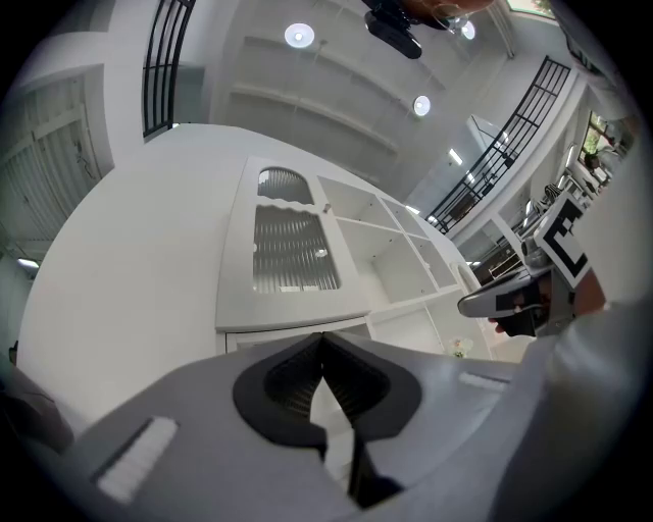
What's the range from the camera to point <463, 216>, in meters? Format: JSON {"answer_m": 3.785}
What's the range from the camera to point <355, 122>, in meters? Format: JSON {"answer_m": 3.069}
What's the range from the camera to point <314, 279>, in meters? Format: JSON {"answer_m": 0.309}
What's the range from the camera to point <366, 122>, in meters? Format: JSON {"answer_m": 3.085}
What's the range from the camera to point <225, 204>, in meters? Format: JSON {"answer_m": 0.652}
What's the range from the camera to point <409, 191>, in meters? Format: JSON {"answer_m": 4.417}
